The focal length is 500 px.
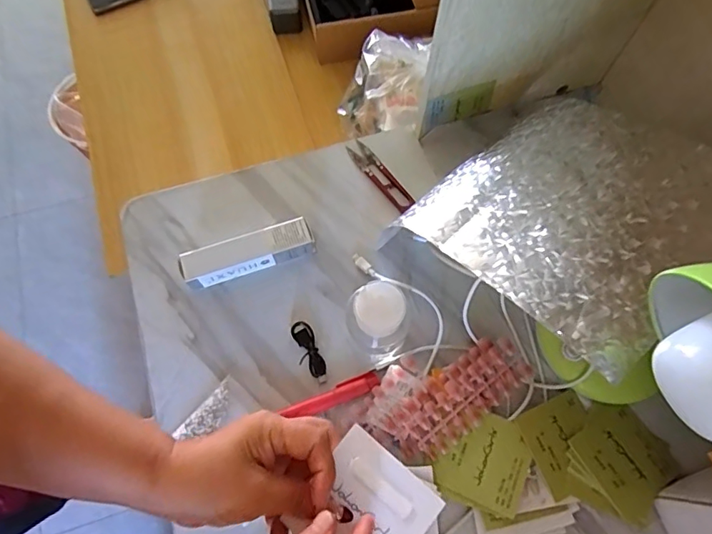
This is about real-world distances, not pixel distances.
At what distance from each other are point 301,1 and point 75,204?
1036 millimetres

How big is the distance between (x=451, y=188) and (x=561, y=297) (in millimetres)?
153

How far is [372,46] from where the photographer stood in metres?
0.78

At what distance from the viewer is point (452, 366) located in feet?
1.67

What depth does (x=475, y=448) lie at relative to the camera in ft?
1.59

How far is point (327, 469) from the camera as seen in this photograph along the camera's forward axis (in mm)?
334

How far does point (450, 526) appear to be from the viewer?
47.2 cm

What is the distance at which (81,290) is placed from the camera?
139.0cm

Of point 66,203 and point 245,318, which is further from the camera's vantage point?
point 66,203

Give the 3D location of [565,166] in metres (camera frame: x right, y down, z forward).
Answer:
(0.188, -0.090, 0.444)

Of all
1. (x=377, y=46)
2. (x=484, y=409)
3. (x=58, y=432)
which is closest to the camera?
(x=58, y=432)

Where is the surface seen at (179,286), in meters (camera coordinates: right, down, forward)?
(-0.190, 0.020, 0.549)

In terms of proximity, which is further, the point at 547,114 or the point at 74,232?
the point at 74,232

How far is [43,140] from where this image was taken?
1733 millimetres

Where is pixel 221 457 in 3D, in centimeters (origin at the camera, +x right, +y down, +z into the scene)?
(-8.6, 12.3, 33.3)

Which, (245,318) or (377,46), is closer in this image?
(245,318)

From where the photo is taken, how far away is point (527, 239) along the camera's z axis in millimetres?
403

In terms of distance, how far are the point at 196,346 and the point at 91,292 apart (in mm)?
1021

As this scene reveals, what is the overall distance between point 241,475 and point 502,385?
0.28 meters

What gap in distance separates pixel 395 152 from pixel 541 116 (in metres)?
0.19

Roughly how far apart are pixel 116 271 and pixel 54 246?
2.892 ft

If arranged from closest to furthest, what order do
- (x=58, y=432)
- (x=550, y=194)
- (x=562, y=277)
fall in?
(x=58, y=432) → (x=562, y=277) → (x=550, y=194)

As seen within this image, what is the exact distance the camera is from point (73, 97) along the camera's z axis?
4.477 feet
